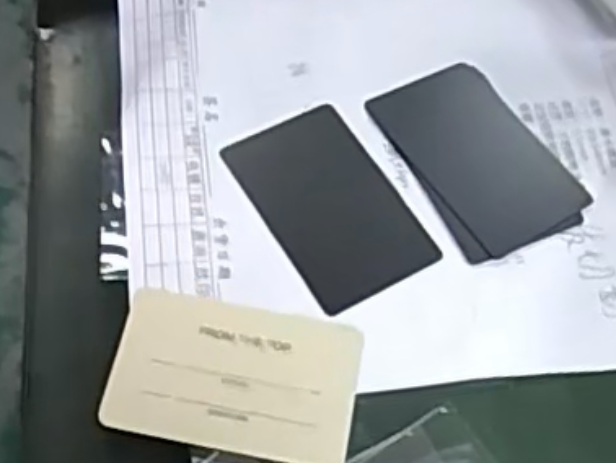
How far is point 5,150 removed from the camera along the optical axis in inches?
53.38

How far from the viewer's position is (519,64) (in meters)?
0.424

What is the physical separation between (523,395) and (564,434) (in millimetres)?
19

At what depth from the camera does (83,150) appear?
1.274 ft

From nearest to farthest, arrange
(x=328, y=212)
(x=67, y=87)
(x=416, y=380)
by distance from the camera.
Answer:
(x=416, y=380) → (x=328, y=212) → (x=67, y=87)

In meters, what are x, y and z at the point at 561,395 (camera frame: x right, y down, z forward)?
(0.091, 0.059, 0.344)

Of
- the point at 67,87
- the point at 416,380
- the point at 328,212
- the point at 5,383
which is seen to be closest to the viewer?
the point at 416,380

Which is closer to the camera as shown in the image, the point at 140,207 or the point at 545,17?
the point at 140,207

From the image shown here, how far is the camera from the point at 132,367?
33.5 cm

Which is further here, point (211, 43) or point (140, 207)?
point (211, 43)

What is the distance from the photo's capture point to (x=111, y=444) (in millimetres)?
328

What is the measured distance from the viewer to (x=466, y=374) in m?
0.344

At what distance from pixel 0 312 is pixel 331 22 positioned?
0.956 metres

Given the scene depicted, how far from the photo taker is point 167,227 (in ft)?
1.182

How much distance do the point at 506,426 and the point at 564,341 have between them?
0.138 ft

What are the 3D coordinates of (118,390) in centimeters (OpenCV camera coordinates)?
(-6.6, 5.5, 32.9)

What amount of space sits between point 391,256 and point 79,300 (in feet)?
0.391

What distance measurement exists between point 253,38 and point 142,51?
0.049m

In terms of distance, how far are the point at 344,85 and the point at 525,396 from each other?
0.495 ft

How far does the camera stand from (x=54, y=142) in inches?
15.60

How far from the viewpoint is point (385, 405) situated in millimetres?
334

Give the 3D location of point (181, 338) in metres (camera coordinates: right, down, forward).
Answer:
(-0.046, 0.038, 0.342)
